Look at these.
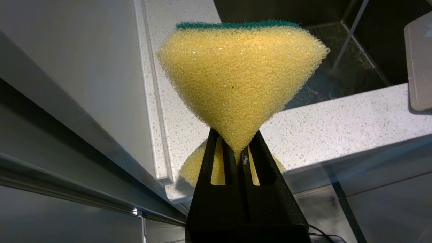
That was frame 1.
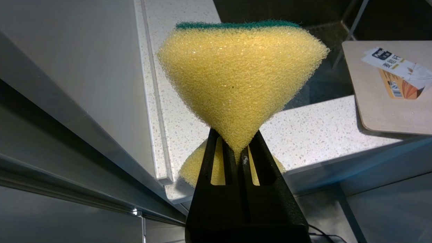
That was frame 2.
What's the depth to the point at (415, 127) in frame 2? Approximately 0.366 m.
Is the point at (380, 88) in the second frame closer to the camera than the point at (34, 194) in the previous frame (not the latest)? No.
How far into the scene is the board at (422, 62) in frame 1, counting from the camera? Approximately 0.404 m.
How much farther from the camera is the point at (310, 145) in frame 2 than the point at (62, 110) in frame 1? 0.232 m.
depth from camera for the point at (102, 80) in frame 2 Approximately 0.176 m.
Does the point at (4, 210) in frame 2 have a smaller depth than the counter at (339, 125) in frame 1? Yes.
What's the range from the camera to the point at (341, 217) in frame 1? Approximately 1.100 m.
